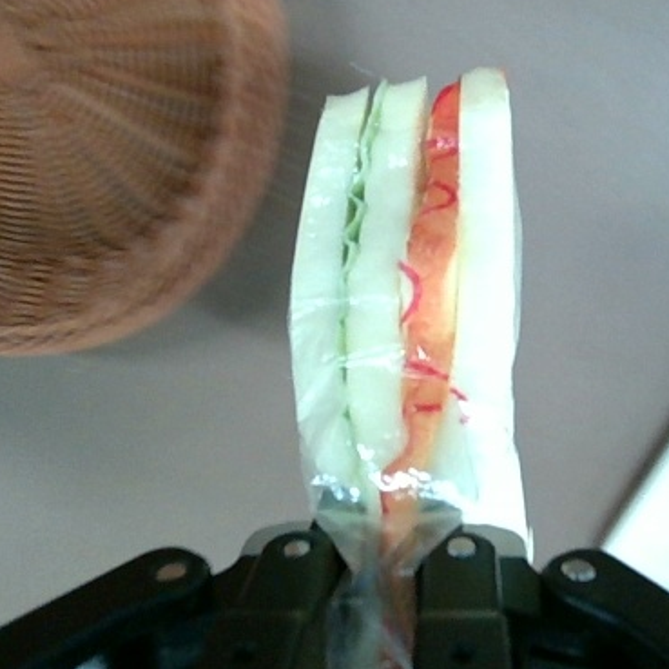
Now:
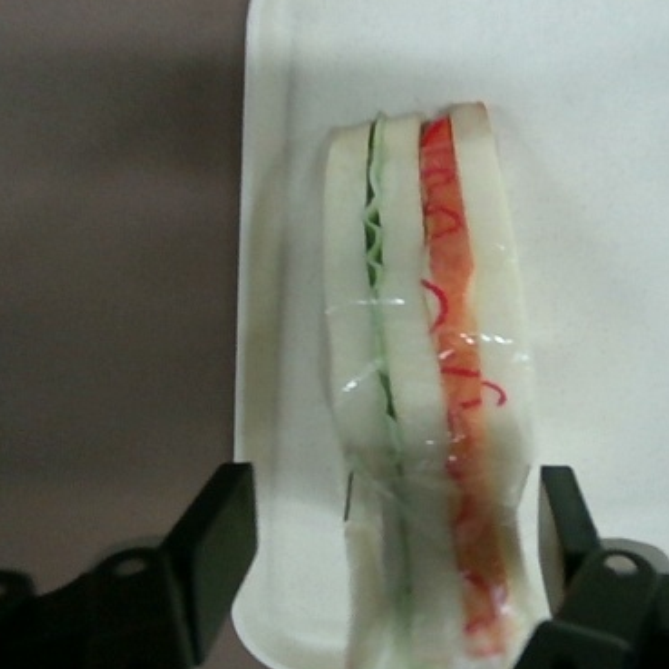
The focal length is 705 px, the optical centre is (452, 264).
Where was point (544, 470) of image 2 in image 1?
on the gripper
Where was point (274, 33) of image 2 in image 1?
out of view
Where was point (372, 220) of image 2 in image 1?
moved
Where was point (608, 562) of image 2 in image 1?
on the gripper
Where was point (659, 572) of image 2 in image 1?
on the gripper
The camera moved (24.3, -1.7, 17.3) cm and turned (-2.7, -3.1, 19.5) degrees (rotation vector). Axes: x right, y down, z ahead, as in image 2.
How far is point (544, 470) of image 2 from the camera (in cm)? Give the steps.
In image 1: it moves with the camera, so can't triangulate
Depth by eye ≈ 15.0 cm
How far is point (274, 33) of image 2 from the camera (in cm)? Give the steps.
In image 1: out of view, so can't triangulate
Depth by eye ≈ 19.8 cm
